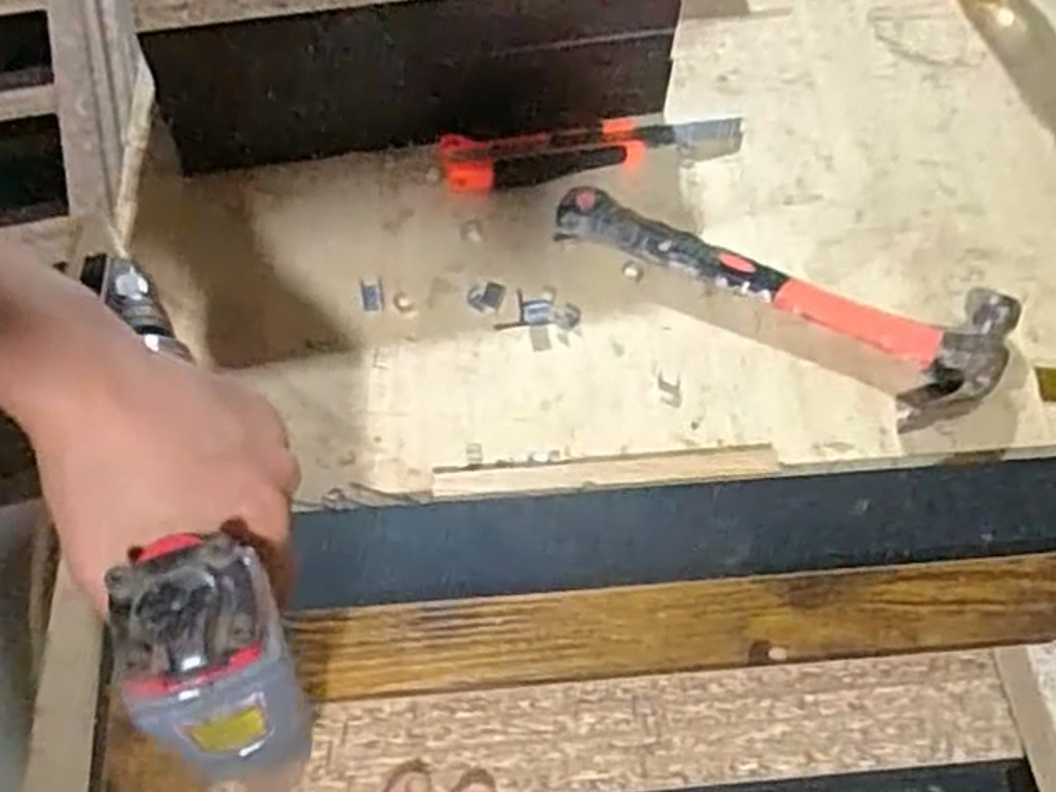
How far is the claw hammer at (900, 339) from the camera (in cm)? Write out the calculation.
Opposite edges: (555, 237), (1009, 357)
True size across the line of sight ≈ 27.5 cm
Size in pixels = sqrt((1009 - 555)^2 + (357 - 237)^2) = 470 px
Focal length ≈ 1010 px
Depth = focal length * true size / size in pixels = 1010 * 27.5 / 470 = 59.1 cm
